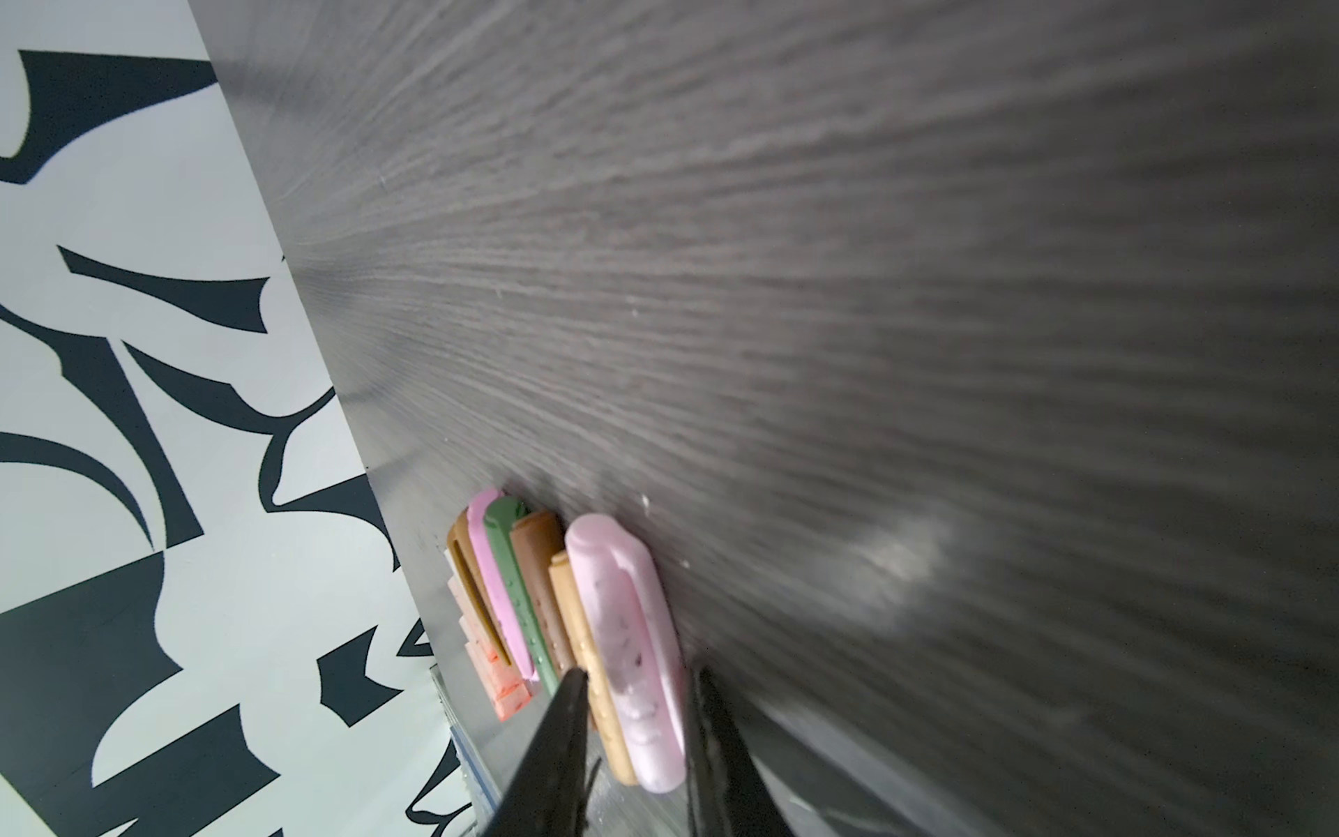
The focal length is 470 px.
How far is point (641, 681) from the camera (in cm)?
9.4
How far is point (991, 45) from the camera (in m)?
0.034
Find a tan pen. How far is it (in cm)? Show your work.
Location: (560, 573)
Edges: (554, 555), (628, 785)
Apparent span = √((628 - 554)² + (785 - 555)²) = 242 px
True span ≈ 5.3 cm
Depth = focal length × true span / apparent span = 470 × 5.3 / 242 = 10.3 cm
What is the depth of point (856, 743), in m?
0.067
